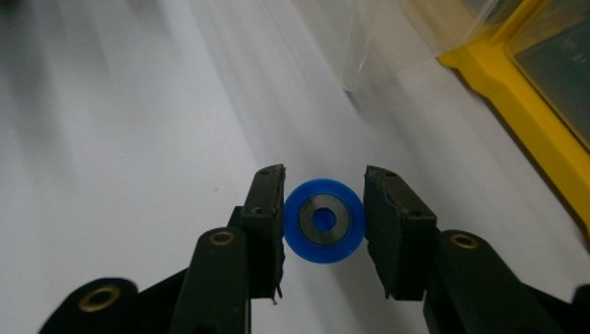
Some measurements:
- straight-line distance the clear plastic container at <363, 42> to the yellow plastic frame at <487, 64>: 8 cm
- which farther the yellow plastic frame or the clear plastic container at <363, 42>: The yellow plastic frame
